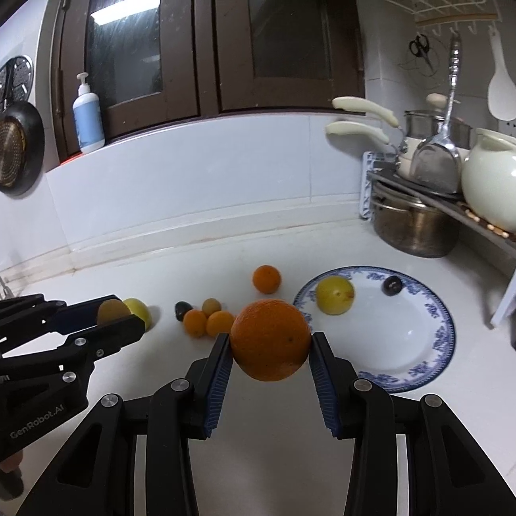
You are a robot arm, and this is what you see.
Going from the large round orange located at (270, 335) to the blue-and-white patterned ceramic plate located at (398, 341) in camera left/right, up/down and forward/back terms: 0.151 metres right, 0.055 metres down and 0.157 metres forward.
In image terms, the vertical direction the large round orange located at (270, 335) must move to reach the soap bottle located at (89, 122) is up.
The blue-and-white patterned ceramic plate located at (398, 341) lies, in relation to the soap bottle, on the right side of it in the image.
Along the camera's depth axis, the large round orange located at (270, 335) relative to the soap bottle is closer.
